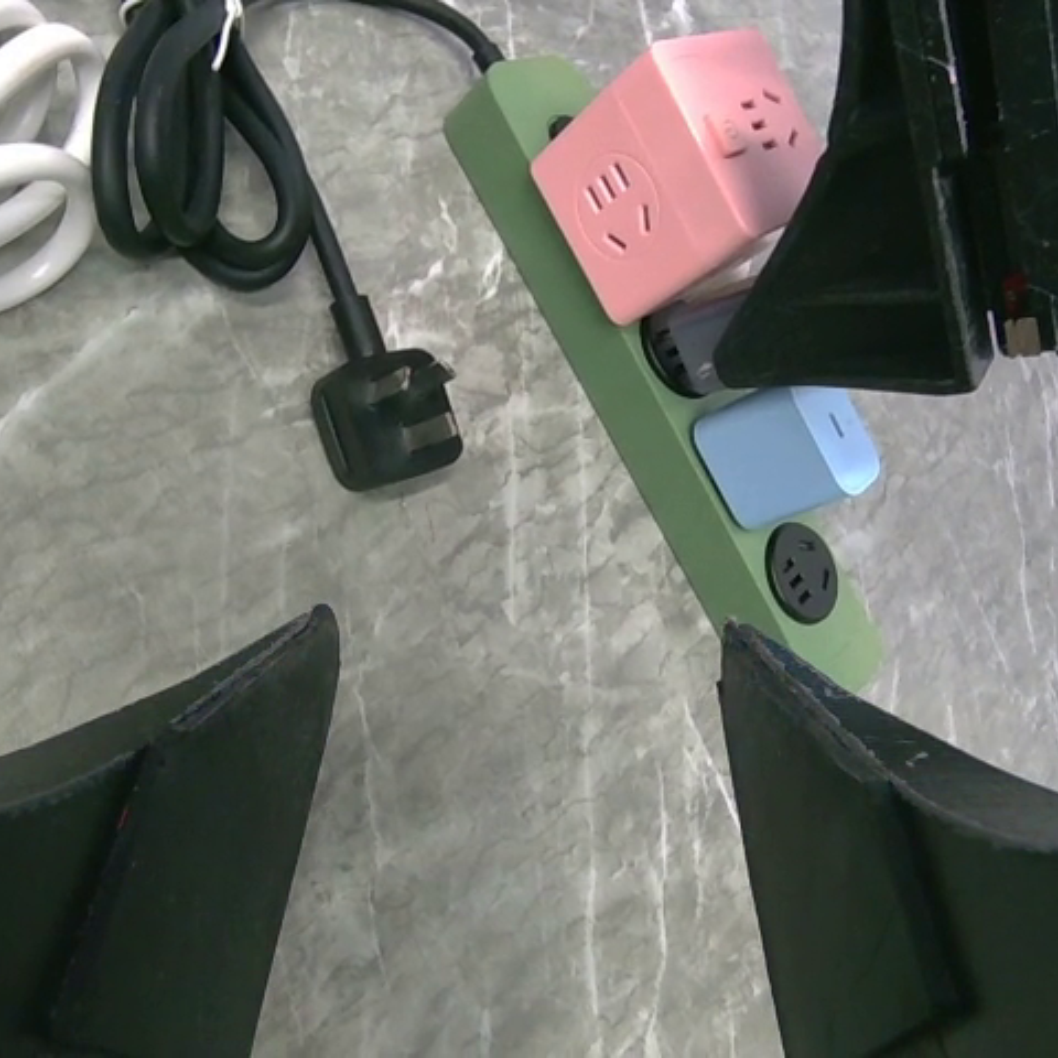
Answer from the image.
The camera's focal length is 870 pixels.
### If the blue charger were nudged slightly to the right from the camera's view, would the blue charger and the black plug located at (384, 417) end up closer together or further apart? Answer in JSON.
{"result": "further apart"}

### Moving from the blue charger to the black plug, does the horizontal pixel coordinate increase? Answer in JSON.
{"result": "no"}

